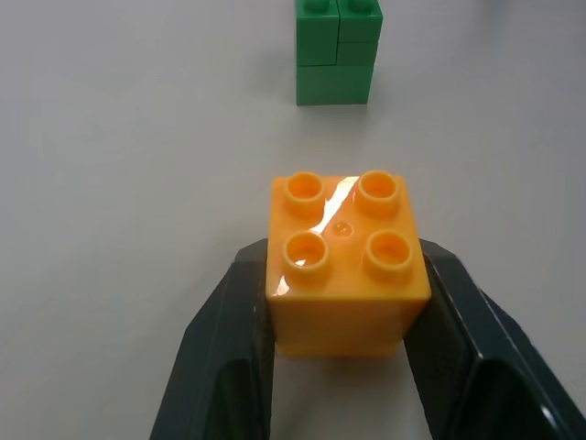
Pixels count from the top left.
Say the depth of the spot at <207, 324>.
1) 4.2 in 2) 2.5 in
2)
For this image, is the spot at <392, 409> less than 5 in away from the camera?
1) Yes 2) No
1)
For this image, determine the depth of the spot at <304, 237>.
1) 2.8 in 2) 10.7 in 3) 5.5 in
1)
